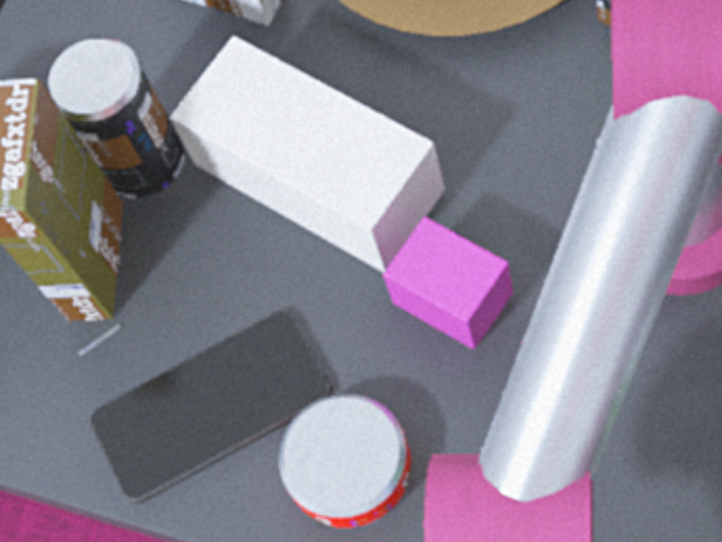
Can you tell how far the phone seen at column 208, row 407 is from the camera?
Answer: 107.7 centimetres
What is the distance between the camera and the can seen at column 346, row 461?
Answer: 101.5 centimetres
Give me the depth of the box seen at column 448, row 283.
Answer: 103.9 centimetres
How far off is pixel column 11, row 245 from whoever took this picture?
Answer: 101.7 centimetres
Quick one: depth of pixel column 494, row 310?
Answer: 106.7 centimetres
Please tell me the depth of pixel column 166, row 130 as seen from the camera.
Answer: 112.6 centimetres
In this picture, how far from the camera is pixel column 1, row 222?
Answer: 98.6 centimetres
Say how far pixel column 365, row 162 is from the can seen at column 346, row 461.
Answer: 20.6 centimetres
